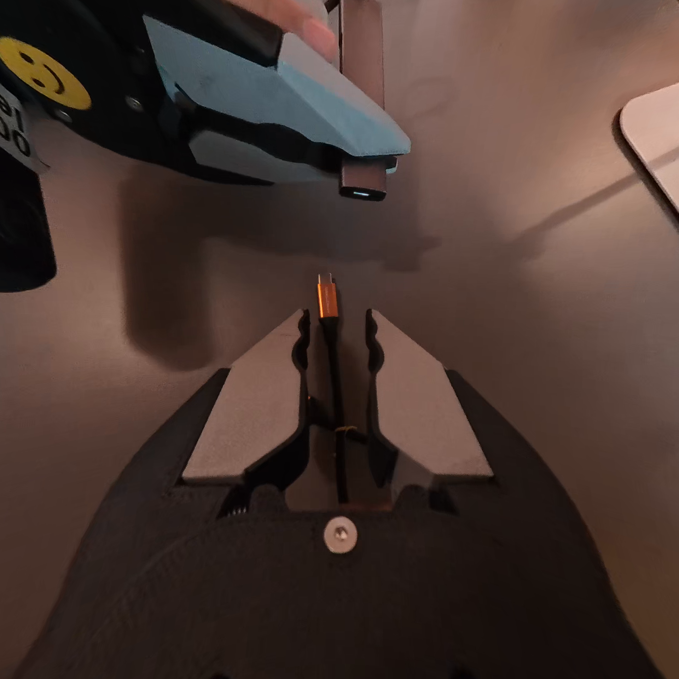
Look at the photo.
need distance the spot at 247,98 to the spot at 419,64
(Unit: centimeters) Digits only. -> 18.1
What's the z-distance of the spot at 530,102 from the camera, in centimeters? Digits only. -> 21.3
Measure how far the spot at 530,102 and the spot at 634,364 are from each other. (Unit: centimeters) Digits only. -> 20.0
Of the spot at 631,9 and the spot at 634,364, which sits deeper in the scene? -> spot at 631,9
Tell me the distance between the spot at 631,9 and the spot at 217,271. (Unit: centimeters) Digits only. -> 40.7
Along the viewing direction, how far away is the spot at 247,98, in centimeters? Digits only. -> 10.8
closer one? the spot at 217,271 / the spot at 419,64 -> spot at 217,271
In this photo, does the spot at 591,148 lie less than 40cm from the point the shot was taken from? -> Yes
